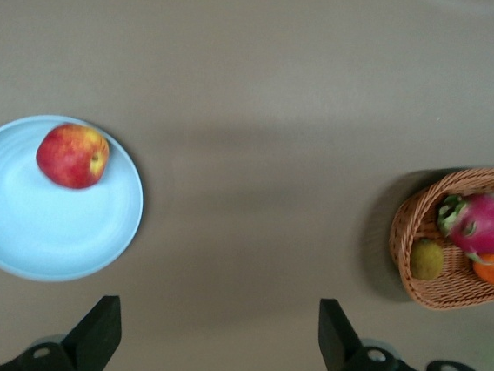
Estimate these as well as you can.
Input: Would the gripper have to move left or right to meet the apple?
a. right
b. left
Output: b
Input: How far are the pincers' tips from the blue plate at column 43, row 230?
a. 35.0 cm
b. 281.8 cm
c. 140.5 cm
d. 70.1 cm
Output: a
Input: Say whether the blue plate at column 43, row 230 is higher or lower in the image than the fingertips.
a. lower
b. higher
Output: b
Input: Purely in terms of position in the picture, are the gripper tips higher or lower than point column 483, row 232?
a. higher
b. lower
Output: b
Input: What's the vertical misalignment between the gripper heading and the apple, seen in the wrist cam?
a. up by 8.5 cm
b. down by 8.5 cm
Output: a
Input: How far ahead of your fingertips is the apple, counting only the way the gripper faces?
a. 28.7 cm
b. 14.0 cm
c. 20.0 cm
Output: c
